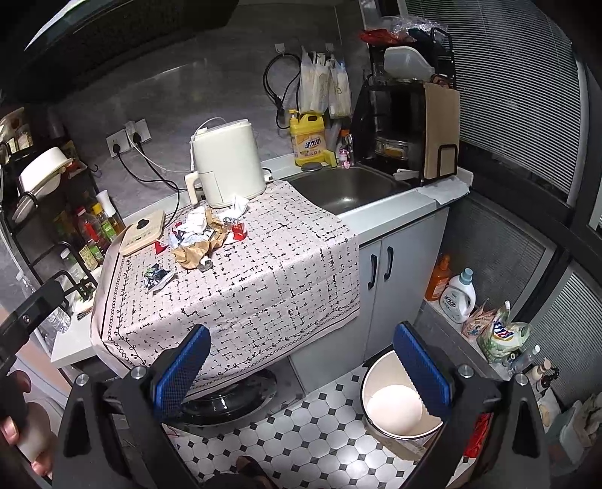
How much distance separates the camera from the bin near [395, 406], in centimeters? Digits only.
54.6
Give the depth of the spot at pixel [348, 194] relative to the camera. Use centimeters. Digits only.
90.3
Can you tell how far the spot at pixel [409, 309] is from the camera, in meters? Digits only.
0.950
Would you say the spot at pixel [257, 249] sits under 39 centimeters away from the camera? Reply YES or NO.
NO.
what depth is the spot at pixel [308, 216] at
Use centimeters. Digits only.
57.8
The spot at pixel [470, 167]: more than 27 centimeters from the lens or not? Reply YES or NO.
YES.
